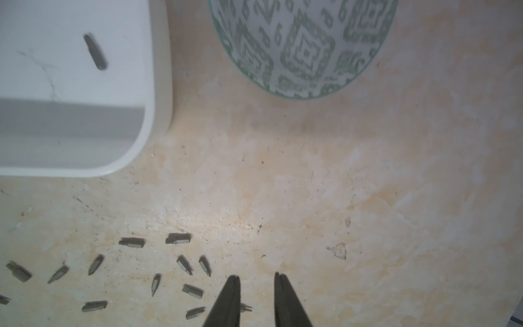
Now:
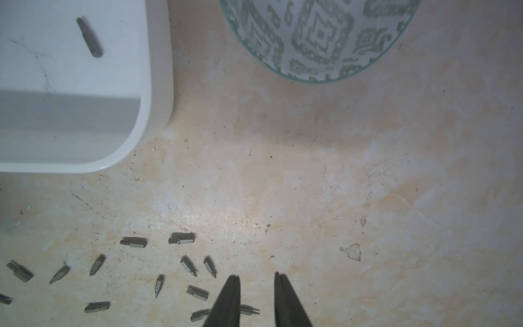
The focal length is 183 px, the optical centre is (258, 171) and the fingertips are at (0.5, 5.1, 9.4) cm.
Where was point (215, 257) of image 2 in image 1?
[210, 256]
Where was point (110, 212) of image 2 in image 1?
[109, 213]
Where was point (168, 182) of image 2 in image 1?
[166, 186]
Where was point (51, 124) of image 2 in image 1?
[55, 131]
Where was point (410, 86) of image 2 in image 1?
[387, 100]
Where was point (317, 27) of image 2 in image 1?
[303, 47]
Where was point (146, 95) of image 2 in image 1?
[150, 104]
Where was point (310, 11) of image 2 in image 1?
[297, 33]
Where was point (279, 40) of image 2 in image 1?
[269, 58]
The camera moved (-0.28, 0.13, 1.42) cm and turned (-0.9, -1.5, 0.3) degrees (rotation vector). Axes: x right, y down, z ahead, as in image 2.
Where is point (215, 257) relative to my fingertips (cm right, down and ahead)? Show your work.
Match in image 1: (210, 256)
Lens distortion: small
Without the rotation = (210, 256) rotated by (0.9, 1.5, -0.3) degrees = (216, 252)
Shift in y = 252 - 257 = -5 px, too small to triangulate
Estimated depth ≈ 20.2 cm
Right of the camera ≈ -4.7 cm
Down from the camera ≈ 8.8 cm
Offset = (right, down, depth) - fingertips = (-4.7, 8.8, 20.2) - (0.5, 5.1, 9.4) = (-5.2, 3.7, 10.8) cm
Would closing now pinch that exact spot? no
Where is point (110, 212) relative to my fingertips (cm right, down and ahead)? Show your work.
Match in image 1: (109, 213)
Lens distortion: small
Without the rotation = (109, 213) rotated by (0.9, 1.5, -0.3) degrees = (118, 210)
Shift in x = 118 - 110 = 8 px, too small to triangulate
Estimated depth ≈ 18.4 cm
Right of the camera ≈ -14.9 cm
Down from the camera ≈ 3.8 cm
Offset = (right, down, depth) - fingertips = (-14.9, 3.8, 18.4) - (0.5, 5.1, 9.4) = (-15.4, -1.3, 9.0) cm
Would closing now pinch that exact spot? no
